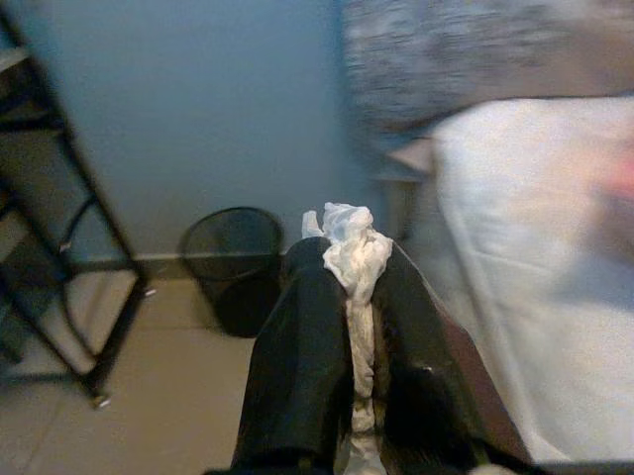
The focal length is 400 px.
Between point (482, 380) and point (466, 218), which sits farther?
point (466, 218)

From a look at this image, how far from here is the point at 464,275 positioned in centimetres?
46.3

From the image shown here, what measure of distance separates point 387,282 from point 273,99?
0.805 m

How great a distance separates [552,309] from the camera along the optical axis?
1.176 feet

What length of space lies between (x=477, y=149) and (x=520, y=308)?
0.239m

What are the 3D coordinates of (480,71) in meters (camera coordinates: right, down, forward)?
(0.230, -0.225, 0.560)

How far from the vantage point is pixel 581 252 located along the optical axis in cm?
38.0

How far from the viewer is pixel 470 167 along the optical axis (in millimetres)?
517

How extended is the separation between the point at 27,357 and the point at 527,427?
1.065 metres

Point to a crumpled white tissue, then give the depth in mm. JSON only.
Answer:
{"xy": [351, 253], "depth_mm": 77}

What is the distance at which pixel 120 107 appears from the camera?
0.846 meters

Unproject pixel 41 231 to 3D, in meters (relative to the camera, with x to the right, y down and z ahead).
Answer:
(-0.618, -0.005, 0.909)

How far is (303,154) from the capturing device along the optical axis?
87.8cm

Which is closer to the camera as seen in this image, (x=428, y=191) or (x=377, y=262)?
(x=377, y=262)

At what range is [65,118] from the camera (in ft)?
2.829

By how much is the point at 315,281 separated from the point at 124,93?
0.909m

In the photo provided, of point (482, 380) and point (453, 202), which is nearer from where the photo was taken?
point (482, 380)

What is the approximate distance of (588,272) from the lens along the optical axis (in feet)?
1.196
